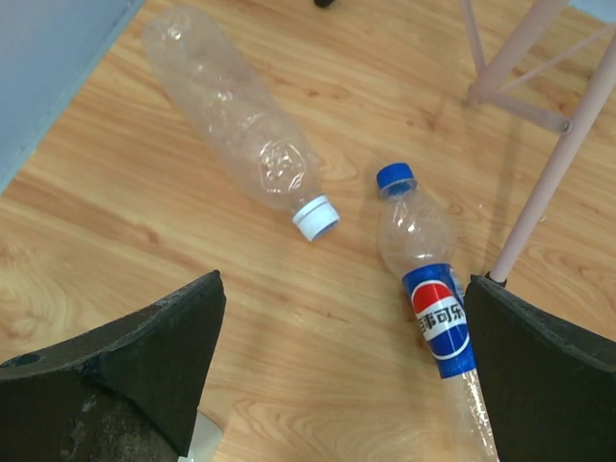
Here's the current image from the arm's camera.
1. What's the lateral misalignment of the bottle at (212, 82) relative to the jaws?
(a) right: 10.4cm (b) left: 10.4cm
b
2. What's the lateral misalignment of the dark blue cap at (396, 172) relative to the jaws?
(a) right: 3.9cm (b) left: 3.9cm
a
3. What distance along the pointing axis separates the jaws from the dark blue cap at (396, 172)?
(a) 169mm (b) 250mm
a
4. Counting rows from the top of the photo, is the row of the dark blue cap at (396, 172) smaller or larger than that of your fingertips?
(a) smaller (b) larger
a
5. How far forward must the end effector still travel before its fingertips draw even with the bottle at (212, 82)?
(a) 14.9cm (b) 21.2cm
b
